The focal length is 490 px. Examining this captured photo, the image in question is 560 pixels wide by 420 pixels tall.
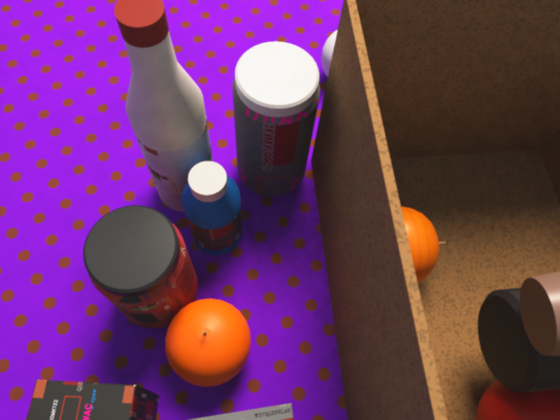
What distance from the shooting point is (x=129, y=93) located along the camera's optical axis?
0.361 metres

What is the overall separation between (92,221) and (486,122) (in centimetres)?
40.0

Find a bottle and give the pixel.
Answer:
(162, 100)

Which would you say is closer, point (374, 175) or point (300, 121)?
point (374, 175)

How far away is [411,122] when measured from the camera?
1.531ft

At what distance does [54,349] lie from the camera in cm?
43.3

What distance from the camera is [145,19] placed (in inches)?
11.55

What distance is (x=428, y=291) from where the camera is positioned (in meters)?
0.468

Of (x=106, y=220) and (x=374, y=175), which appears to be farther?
(x=106, y=220)

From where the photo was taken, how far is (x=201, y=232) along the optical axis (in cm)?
42.7

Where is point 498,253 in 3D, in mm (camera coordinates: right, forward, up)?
(217, 488, -44)

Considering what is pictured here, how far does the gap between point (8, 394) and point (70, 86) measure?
0.325 m

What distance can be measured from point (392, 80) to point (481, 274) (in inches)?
8.29

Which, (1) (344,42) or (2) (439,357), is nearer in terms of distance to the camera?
(1) (344,42)

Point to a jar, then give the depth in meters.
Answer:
(274, 116), 0.379 meters

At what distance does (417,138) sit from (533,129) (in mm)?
121

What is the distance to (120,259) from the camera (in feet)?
1.143

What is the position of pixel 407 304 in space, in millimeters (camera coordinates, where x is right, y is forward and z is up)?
(64, 244, -47)

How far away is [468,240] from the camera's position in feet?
1.615
